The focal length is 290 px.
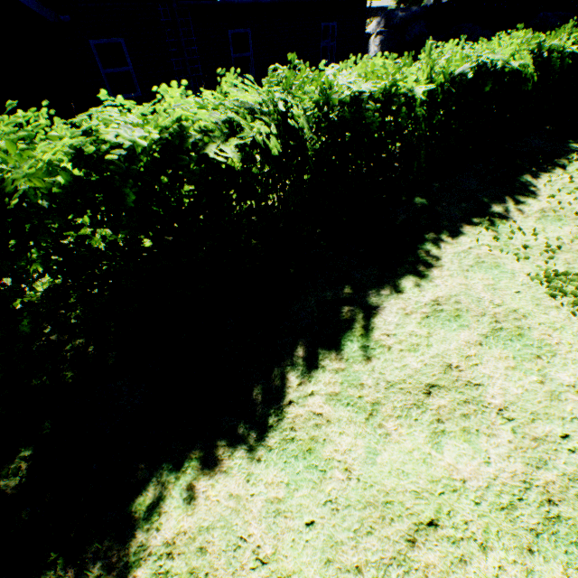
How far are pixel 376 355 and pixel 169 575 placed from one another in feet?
9.40

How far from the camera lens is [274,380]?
11.5 ft

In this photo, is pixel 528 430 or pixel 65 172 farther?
pixel 528 430

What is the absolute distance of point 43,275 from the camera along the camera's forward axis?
3.08m

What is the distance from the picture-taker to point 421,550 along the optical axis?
2.41 m

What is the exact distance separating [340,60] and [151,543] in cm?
1925

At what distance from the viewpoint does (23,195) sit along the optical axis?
2.54m

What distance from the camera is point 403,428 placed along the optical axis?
312cm

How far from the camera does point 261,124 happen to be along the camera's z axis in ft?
10.8

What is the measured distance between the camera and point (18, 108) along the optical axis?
27.5ft

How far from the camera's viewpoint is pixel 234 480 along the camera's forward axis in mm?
2754

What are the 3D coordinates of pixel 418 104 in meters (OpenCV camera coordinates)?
(2.34, -3.33, 5.21)

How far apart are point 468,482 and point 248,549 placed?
2.08m

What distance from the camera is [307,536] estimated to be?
2484mm

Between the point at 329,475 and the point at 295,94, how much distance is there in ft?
15.6

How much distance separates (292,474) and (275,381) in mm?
982

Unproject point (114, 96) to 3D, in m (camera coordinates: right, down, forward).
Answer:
(-6.09, -6.72, 10.08)

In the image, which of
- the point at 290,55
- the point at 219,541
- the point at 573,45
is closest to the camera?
the point at 219,541

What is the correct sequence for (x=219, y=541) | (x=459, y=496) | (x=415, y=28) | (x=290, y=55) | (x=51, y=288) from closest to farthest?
(x=219, y=541) < (x=459, y=496) < (x=51, y=288) < (x=290, y=55) < (x=415, y=28)

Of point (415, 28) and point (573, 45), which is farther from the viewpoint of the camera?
point (415, 28)

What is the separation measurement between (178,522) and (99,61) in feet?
41.8

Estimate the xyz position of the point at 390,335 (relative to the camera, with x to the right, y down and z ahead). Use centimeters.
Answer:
(133, 61, 377)

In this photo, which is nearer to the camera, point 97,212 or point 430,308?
point 97,212
